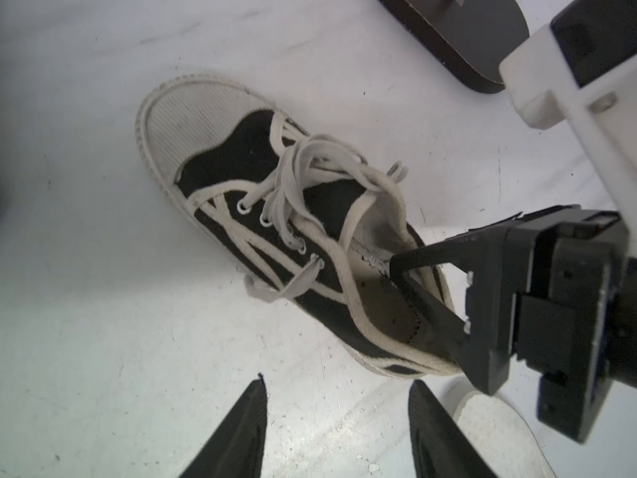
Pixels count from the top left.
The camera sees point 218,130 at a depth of 159 mm.
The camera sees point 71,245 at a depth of 162 mm.
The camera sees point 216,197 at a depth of 149 mm.
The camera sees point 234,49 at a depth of 200 mm.
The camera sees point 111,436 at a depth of 159 mm.
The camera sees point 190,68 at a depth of 190 mm.
